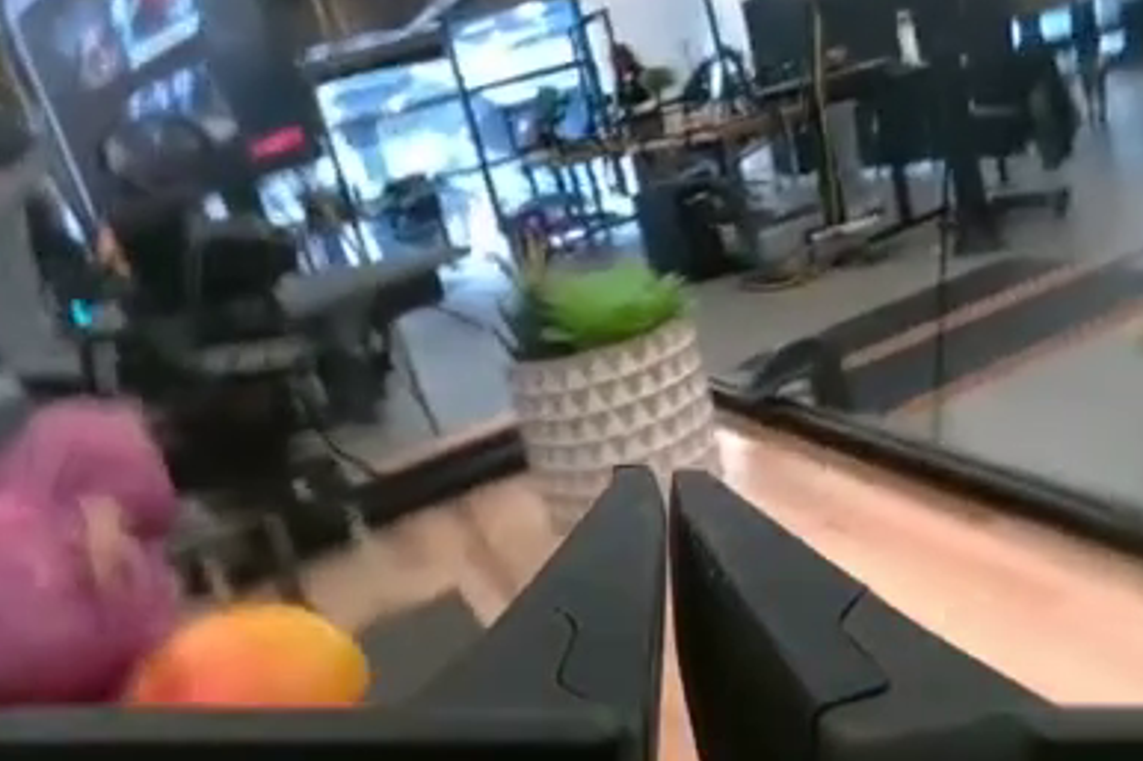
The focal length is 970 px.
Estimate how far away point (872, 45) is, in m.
4.405
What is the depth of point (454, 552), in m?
0.659
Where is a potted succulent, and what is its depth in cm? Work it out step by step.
Location: (611, 404)
Edge pixels: (514, 399), (698, 353)
Span in pixels = sqrt((698 - 514)^2 + (399 - 353)^2) = 190 px
Actual span: about 12.4 cm
Depth = focal length * actual span / span in pixels = 970 * 12.4 / 190 = 63.3 cm
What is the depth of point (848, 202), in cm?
462.9
